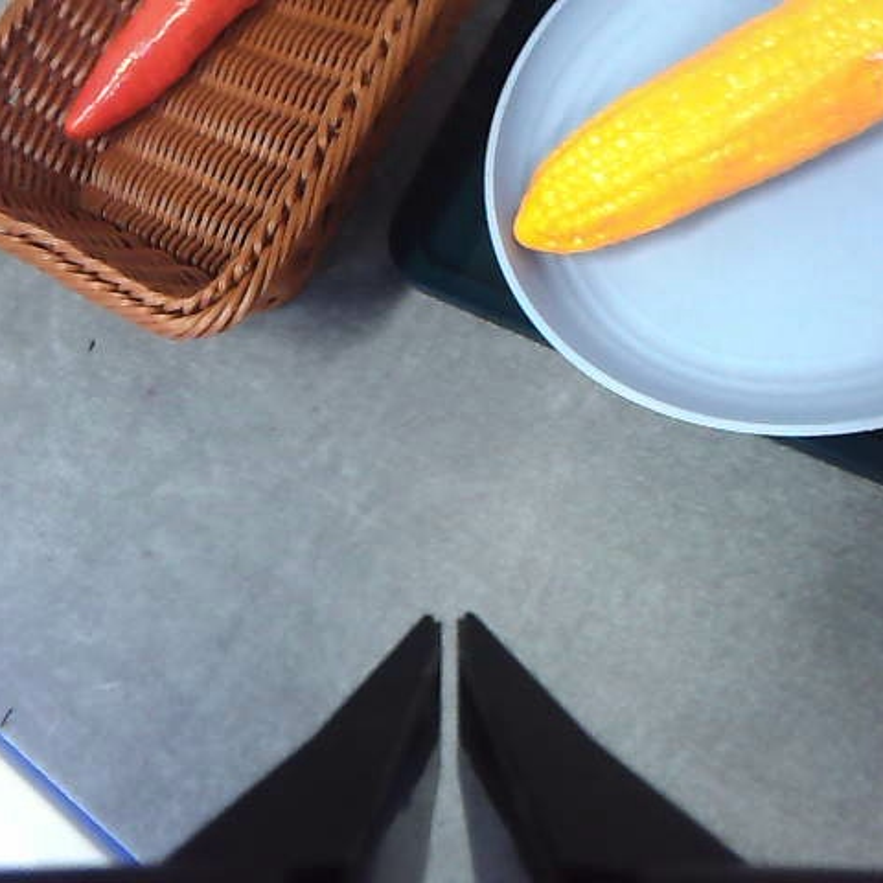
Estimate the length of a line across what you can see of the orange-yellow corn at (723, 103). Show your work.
True span ~ 4.3 cm
Edge pixels: (696, 53), (764, 179)
Span in the image = sqrt((764 - 696)**2 + (179 - 53)**2) = 143 px
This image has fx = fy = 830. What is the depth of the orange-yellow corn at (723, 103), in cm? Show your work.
Depth = focal length * true span / span in the image = 830 * 4.3 / 143 = 25.0 cm
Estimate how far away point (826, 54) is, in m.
0.23
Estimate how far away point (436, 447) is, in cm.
29.5
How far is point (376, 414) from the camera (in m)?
0.31
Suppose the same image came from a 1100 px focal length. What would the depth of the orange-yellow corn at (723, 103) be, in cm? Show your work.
Depth = focal length * true span / span in the image = 1100 * 4.3 / 143 = 33.1 cm
